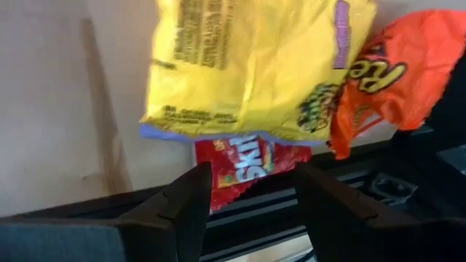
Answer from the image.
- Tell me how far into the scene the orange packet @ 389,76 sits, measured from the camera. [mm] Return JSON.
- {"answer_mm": 92}
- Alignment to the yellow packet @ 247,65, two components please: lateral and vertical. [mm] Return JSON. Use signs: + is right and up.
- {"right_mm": -6, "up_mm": 50}
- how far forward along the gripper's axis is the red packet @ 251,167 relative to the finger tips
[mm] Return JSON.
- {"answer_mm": 8}
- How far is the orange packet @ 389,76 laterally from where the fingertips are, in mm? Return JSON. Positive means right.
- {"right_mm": 51}
